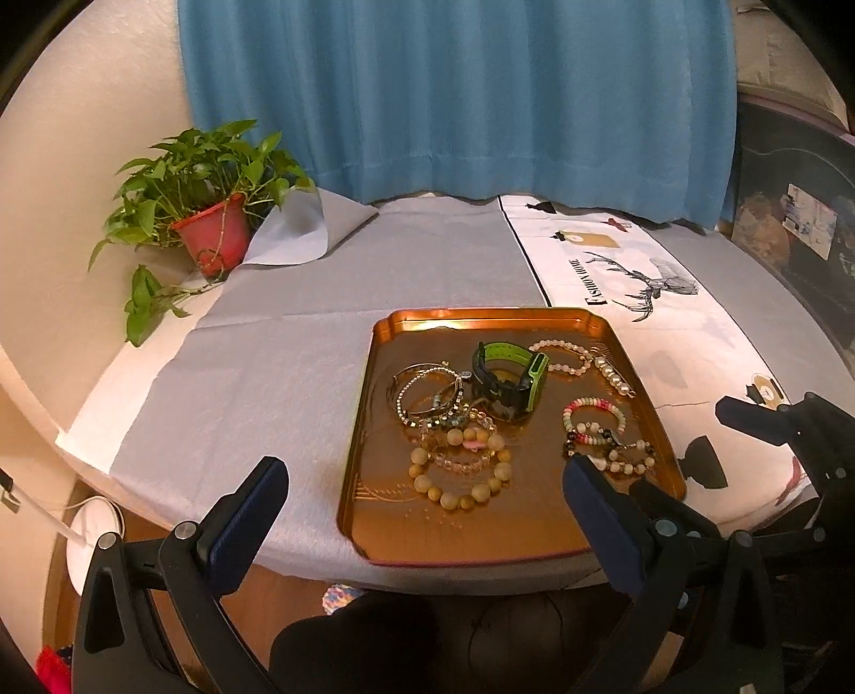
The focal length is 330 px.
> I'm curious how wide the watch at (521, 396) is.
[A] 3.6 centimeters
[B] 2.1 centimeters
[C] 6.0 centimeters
[C] 6.0 centimeters
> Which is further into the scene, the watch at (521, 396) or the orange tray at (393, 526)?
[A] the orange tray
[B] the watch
[B] the watch
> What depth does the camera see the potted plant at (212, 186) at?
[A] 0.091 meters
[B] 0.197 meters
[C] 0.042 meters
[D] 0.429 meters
[D] 0.429 meters
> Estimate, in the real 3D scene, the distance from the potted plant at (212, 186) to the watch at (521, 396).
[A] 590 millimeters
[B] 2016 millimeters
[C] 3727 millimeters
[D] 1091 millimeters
[A] 590 millimeters
